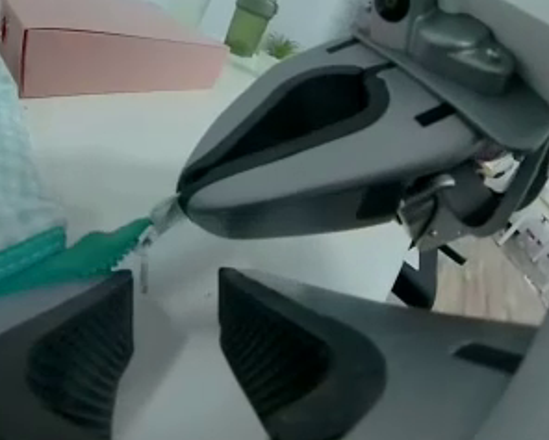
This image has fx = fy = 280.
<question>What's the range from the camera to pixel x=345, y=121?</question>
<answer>roughly 9.6 cm</answer>
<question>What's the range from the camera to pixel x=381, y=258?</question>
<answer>roughly 25.7 cm</answer>
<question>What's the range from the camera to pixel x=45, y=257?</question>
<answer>roughly 8.0 cm</answer>
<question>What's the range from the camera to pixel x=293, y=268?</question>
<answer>roughly 18.9 cm</answer>
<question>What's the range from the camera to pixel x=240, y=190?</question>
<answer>roughly 9.1 cm</answer>
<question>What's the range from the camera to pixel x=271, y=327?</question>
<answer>roughly 8.6 cm</answer>
